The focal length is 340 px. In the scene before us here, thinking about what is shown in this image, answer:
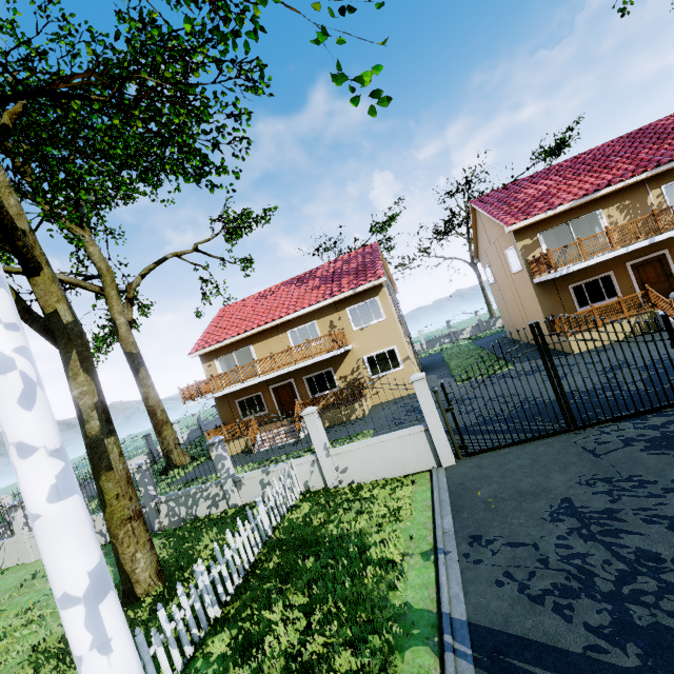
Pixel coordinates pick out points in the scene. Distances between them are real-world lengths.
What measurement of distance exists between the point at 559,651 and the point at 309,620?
332cm

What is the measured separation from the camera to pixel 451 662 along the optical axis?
396cm

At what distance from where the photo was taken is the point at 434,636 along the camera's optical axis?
4453 mm

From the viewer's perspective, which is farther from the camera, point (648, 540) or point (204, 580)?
point (204, 580)

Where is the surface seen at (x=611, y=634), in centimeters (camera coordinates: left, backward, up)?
(-300, -369, -325)

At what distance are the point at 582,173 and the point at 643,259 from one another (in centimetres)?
562

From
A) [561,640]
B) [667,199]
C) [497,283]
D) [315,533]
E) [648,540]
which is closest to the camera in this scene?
[561,640]

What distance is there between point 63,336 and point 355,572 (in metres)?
8.06

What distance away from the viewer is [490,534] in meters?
5.86

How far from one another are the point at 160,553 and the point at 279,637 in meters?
6.10

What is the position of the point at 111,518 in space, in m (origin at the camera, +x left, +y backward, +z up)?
(4.94, -7.37, -3.97)

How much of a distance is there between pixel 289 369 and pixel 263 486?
788cm

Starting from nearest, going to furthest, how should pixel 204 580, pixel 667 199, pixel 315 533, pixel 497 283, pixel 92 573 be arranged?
pixel 92 573 < pixel 204 580 < pixel 315 533 < pixel 667 199 < pixel 497 283

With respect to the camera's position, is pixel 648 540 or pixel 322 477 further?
pixel 322 477

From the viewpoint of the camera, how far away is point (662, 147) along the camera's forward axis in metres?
16.4

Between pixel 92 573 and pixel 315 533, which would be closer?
pixel 92 573

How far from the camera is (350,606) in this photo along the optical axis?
5.47 meters

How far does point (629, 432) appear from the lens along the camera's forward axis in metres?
7.43

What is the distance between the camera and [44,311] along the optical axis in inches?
306

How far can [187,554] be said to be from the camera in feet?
27.7

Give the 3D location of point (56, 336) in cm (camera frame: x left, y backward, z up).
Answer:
(642, -771, 1)

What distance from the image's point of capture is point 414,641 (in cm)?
448

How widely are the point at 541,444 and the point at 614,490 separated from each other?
7.94ft
